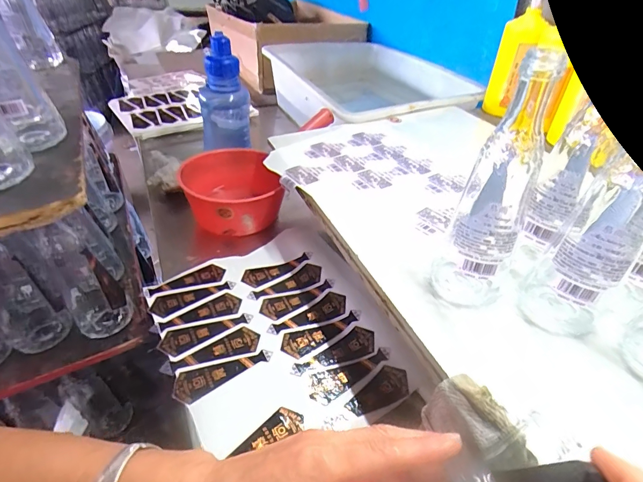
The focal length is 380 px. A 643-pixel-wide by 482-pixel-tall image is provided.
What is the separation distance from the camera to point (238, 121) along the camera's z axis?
78.9 cm

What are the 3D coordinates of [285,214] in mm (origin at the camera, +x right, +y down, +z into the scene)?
(-67, -48, 700)

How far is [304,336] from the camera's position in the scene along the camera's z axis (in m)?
0.46

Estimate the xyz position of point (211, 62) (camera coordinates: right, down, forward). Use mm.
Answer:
(-180, -291, 613)

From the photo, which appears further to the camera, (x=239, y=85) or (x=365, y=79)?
(x=365, y=79)

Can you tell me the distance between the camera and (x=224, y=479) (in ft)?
0.70

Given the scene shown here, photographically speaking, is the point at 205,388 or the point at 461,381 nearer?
the point at 461,381

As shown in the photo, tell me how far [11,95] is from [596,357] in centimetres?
60.9

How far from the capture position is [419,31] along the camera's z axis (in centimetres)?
101.1

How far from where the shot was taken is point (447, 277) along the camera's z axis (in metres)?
0.38

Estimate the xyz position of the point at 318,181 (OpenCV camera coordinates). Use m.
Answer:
(-0.005, -0.085, 0.536)

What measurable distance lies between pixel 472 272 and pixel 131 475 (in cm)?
29.0

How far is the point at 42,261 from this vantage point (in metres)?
0.44

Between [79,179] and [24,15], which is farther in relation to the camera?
[24,15]

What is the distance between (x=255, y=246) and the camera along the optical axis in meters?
0.59

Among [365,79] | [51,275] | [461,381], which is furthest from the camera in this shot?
[365,79]

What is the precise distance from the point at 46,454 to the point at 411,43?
1.14 m

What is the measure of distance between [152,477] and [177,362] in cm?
20.3

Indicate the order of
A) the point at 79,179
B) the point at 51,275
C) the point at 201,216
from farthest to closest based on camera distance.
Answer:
the point at 201,216
the point at 51,275
the point at 79,179

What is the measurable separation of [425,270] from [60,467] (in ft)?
1.08

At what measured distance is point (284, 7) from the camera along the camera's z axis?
189.1cm

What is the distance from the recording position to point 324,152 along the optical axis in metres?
0.61

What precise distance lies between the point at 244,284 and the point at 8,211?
0.877ft
